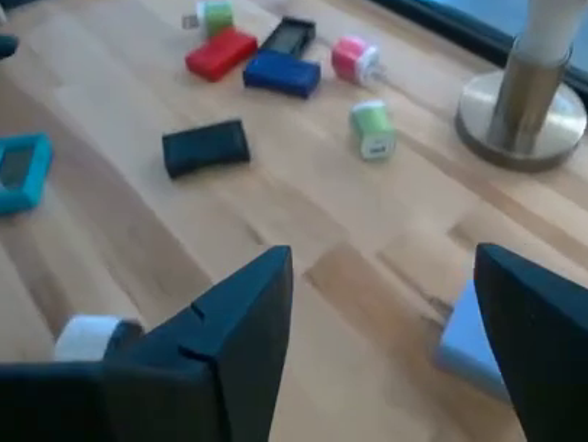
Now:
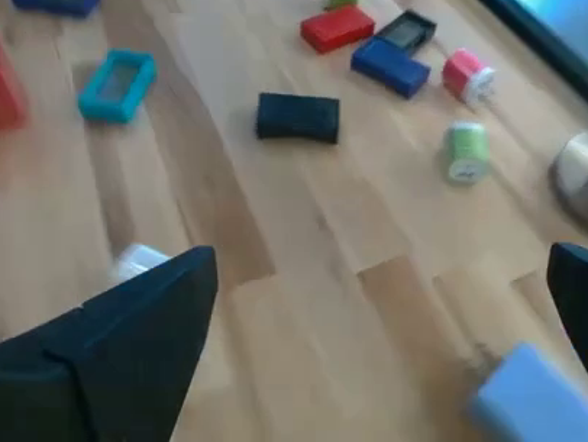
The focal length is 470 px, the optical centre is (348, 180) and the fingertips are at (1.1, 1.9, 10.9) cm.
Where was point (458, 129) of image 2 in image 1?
[358, 111]
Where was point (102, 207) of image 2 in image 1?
[31, 294]
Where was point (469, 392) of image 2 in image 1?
[435, 343]
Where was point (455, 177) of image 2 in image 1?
[369, 155]
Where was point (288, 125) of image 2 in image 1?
[198, 157]
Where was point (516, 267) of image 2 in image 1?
[449, 217]
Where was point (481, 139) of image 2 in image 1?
[382, 114]
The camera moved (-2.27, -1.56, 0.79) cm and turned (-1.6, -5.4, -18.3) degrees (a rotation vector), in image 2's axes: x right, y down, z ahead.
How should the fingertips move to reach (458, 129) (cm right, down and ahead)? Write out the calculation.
Same point in image 1: (358, 111)
Lens distortion: small
With the camera's turn undone = (358, 111) rotated by (1.6, 5.4, 18.3) degrees = (426, 111)
Parallax in x = 426 - 458 = -32 px
Pixels from centre = 426 - 348 = 78 px
Depth = (focal length * move right - pixels from centre * move ahead) / parallax = (470 * (-2.27) - 78 * 0.79) / (-32) = (-1066.9 - 61.62) / (-32) = -1128.52 / (-32) = 35.3 cm
Right of the camera = (x - centre x) * depth / focal length = (458 - 348) * 35.3 / 470 = 8.3 cm
Down from the camera = (y - centre y) * depth / focal length = (129 - 180) * 35.3 / 470 = -3.8 cm
From the fingertips = (right, down, depth) - fingertips = (8.3, -3.8, 35.3) - (1.1, 1.9, 10.9) = (7.2, -5.7, 24.4) cm
Would closing now pinch that exact spot? no
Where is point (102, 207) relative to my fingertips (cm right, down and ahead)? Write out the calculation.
Same point in image 1: (31, 294)
Lens distortion: small, but the parallax is too slight for a reliable depth
Depth by eye ~ 29.9 cm
Right of the camera ~ -15.8 cm
Down from the camera ~ 1.8 cm
From the fingertips = (right, down, depth) - fingertips = (-15.8, 1.8, 29.9) - (1.1, 1.9, 10.9) = (-16.9, -0.1, 19.0) cm
Would closing now pinch that exact spot? no
